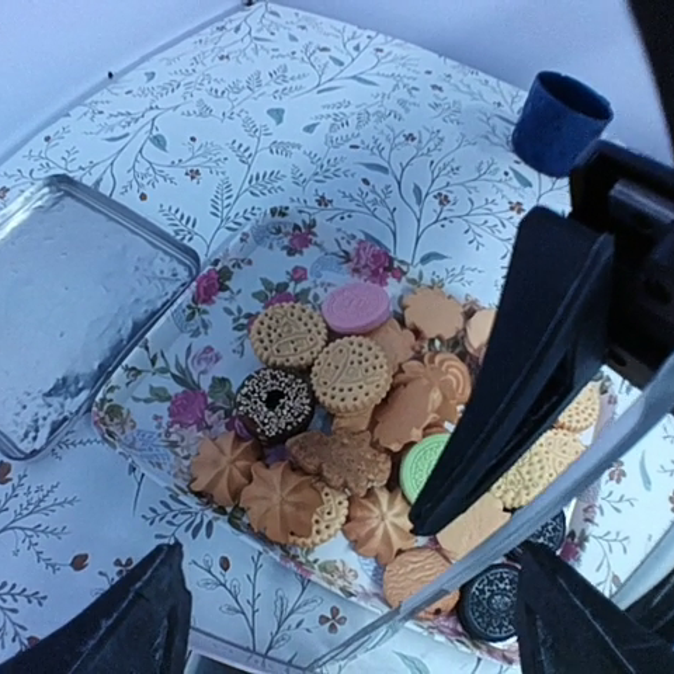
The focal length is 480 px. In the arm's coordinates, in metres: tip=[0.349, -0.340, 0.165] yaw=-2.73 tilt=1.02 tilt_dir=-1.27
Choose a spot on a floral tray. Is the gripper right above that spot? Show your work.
Floral tray: at (166, 399)
Where the gripper would land: (302, 590)
Gap right in the picture: about -0.086 m
Gap up in the picture: about 0.104 m
Picture right, in the arm's axes = (cos(yaw), sin(yaw)) = (cos(-2.73), sin(-2.73)) = (-0.916, -0.400)
Picture up, in the arm's axes = (-sin(yaw), cos(yaw)) = (0.400, -0.916)
Move = gap right * picture right + gap up * picture up = -0.086 * (-0.916, -0.400) + 0.104 * (0.400, -0.916) = (0.120, -0.061) m
New position = tip + move = (0.349, -0.340) + (0.120, -0.061) = (0.469, -0.401) m
Length of the move = sqrt(0.120^2 + (-0.061)^2) = 0.135 m
Lined up (within 0.02 m)? 0.135 >= 0.02, so no
